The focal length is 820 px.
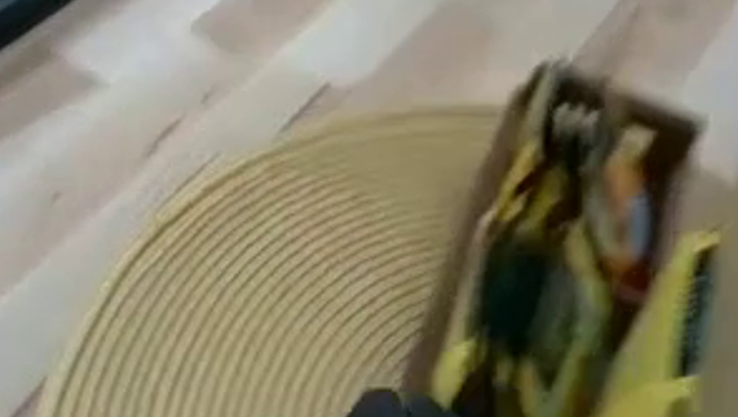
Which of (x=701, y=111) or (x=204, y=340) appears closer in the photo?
(x=204, y=340)

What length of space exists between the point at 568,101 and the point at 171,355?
0.17 m

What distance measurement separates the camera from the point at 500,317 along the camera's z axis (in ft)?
0.78

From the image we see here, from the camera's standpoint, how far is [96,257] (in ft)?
1.05

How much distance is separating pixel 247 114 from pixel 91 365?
14.2cm

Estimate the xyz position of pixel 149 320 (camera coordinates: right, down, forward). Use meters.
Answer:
(-0.084, 0.043, 0.306)

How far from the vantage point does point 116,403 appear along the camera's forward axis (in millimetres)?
283

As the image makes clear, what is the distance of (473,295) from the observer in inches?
9.60

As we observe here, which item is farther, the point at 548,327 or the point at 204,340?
the point at 204,340

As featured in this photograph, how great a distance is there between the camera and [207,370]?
0.30 meters

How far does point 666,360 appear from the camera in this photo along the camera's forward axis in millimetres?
217

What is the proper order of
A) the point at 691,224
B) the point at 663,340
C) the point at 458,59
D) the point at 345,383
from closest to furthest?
the point at 663,340, the point at 345,383, the point at 691,224, the point at 458,59

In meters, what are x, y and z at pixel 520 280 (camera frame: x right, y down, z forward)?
(0.046, 0.022, 0.247)

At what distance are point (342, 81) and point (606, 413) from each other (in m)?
0.22

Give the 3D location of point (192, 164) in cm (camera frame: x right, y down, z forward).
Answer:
(-7.8, -1.9, 35.7)

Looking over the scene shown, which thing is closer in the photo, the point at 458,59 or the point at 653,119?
the point at 653,119

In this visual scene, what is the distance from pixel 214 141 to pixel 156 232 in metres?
0.06

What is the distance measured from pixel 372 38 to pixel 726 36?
20.5cm

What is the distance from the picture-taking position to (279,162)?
0.36 meters

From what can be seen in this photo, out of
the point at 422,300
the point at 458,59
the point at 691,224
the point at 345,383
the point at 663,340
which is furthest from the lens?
the point at 458,59

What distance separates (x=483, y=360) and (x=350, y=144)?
168 mm

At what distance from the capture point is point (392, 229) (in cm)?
35.1

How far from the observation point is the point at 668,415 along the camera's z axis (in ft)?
0.68
